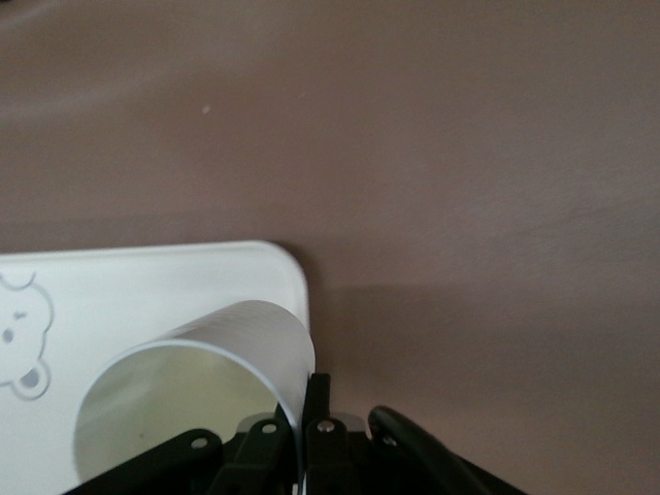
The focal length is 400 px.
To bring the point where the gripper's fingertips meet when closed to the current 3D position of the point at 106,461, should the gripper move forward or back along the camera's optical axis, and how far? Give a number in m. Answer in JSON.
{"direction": "back", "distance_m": 0.033}

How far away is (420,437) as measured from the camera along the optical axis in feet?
0.36

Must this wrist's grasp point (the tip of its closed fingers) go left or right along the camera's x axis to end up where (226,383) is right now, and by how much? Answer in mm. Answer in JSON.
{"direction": "left", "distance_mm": 41}

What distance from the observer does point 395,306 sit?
24.8 centimetres

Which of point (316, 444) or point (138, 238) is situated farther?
point (138, 238)

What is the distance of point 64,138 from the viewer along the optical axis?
0.912ft

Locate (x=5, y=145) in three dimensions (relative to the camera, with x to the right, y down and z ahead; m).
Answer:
(-0.235, -0.074, 0.284)

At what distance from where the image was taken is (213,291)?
260 millimetres

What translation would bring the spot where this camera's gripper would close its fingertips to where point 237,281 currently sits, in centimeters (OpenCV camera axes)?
(-5.0, -3.9, 9.4)

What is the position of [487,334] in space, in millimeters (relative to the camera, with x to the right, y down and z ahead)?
(94, 52, 241)

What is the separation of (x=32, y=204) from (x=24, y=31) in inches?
4.84

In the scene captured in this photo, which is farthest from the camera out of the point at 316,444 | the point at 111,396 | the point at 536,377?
the point at 536,377

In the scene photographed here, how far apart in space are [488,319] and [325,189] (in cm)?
12.8

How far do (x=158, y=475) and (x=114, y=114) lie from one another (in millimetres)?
254

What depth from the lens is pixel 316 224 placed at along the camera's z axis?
25.5 cm

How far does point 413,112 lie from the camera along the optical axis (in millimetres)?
246

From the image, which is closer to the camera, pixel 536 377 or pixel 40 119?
pixel 536 377

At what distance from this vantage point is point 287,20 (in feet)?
0.84

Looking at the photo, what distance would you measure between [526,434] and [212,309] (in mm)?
209

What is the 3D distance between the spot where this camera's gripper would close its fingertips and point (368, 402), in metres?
0.10

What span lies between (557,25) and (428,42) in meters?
0.07

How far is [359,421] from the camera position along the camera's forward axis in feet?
0.44

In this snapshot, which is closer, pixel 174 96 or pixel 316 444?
pixel 316 444

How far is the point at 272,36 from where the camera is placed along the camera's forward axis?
25.8 cm

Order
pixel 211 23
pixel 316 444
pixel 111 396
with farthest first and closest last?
pixel 211 23 > pixel 111 396 > pixel 316 444

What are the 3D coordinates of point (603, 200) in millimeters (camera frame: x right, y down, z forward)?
(159, -29, 232)

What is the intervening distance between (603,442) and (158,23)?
38.7cm
